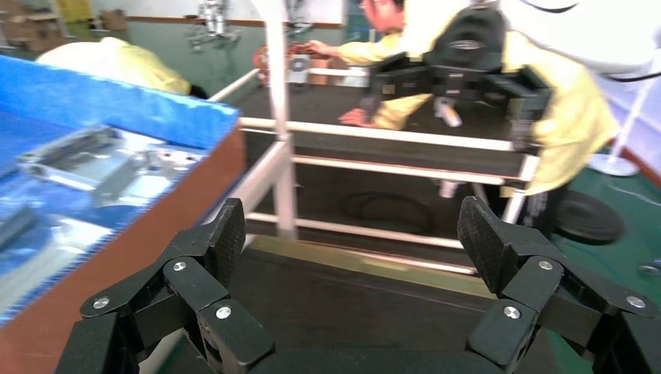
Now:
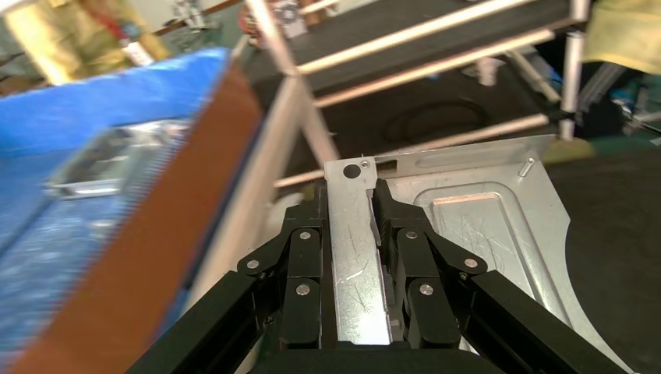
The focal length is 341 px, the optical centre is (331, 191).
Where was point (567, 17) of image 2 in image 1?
[515, 175]
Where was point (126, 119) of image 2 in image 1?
[123, 123]
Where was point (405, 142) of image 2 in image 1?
[357, 220]
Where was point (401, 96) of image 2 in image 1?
[370, 176]
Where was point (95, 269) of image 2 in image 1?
[67, 281]
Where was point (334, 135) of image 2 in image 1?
[299, 188]
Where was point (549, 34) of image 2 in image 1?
[500, 182]
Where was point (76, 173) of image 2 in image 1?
[54, 155]
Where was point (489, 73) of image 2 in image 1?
[450, 187]
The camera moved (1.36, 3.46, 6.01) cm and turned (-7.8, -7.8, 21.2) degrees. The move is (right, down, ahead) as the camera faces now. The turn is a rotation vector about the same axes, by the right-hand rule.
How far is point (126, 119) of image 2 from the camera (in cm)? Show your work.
Match in image 1: (123, 123)
Lens distortion: small
Corrected for the turn = (123, 123) rotated by (7.8, 7.8, -21.2) degrees = (160, 150)
Parallax in x = 160 − 126 = 34 px
Pixels from centre = 160 − 331 = -171 px
Depth = (focal length × move right − pixels from centre × move ahead) / parallax = (341 × 1.36 − (-171) × 6.01) / 34 = (463.76 − (-1027.71)) / 34 = 1491.47 / 34 = 43.9 cm
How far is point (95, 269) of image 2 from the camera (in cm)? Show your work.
Match in image 1: (67, 281)
Lens distortion: small
Corrected for the turn = (67, 281) rotated by (7.8, 7.8, -21.2) degrees = (177, 299)
Parallax in x = 177 − 95 = 82 px
Pixels from centre = 177 − 331 = -154 px
Depth = (focal length × move right − pixels from centre × move ahead) / parallax = (341 × 1.36 − (-154) × 6.01) / 82 = (463.76 − (-925.54)) / 82 = 1389.3 / 82 = 16.9 cm
